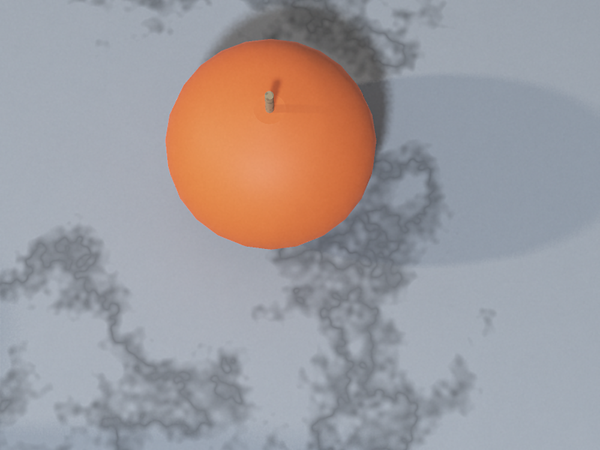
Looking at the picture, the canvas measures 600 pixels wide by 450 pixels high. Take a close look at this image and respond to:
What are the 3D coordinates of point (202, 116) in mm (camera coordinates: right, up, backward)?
(-28, 31, -375)

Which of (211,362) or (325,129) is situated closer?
(325,129)

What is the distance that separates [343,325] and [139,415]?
0.227ft

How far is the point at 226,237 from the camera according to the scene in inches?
15.46

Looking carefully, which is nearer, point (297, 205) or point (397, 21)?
point (297, 205)

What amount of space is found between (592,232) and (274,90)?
0.12 metres

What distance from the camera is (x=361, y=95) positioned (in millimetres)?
390

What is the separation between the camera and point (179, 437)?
40.2cm

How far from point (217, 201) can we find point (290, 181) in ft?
0.07

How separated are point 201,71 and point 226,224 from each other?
4.6 cm

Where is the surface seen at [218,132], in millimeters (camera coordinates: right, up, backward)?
(-23, 26, -372)

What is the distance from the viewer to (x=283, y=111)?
0.37 m

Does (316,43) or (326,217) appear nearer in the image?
(326,217)

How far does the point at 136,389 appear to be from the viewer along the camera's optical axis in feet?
1.33

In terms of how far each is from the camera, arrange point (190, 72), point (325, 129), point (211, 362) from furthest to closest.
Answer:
point (190, 72) → point (211, 362) → point (325, 129)

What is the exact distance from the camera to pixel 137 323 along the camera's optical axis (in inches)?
16.24

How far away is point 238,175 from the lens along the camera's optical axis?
371 mm

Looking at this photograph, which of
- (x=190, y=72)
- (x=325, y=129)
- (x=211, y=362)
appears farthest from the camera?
(x=190, y=72)

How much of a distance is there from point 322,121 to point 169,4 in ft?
0.32

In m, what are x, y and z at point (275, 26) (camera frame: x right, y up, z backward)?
(-0.008, 0.067, -0.442)

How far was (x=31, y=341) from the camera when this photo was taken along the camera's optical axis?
41.0 centimetres

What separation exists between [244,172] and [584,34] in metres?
0.14

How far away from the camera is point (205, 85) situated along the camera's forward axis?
0.38m
